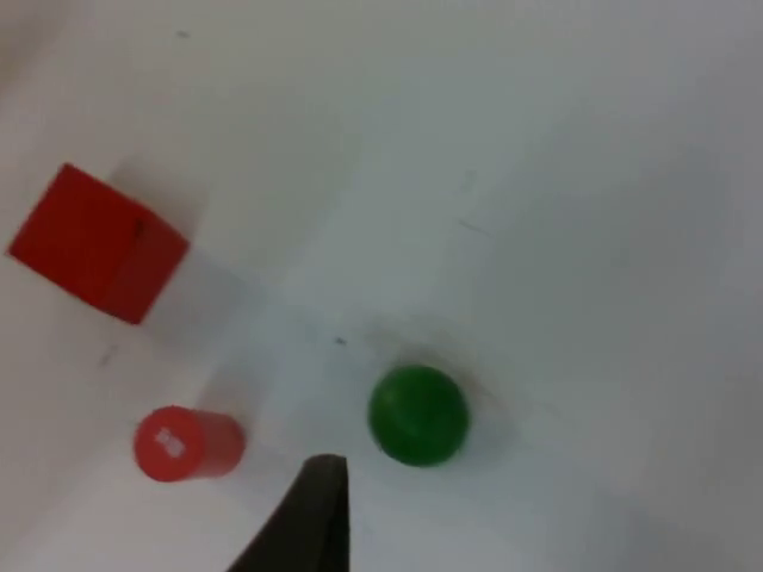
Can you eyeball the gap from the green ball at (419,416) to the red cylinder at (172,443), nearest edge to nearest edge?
6 centimetres
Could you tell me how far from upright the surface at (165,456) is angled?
86 degrees
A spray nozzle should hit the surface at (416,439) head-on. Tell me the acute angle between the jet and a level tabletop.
52 degrees
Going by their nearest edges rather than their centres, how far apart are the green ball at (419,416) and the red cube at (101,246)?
12 centimetres
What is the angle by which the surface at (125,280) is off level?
89 degrees
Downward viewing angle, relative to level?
74 degrees
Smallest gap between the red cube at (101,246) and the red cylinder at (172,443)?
6 centimetres
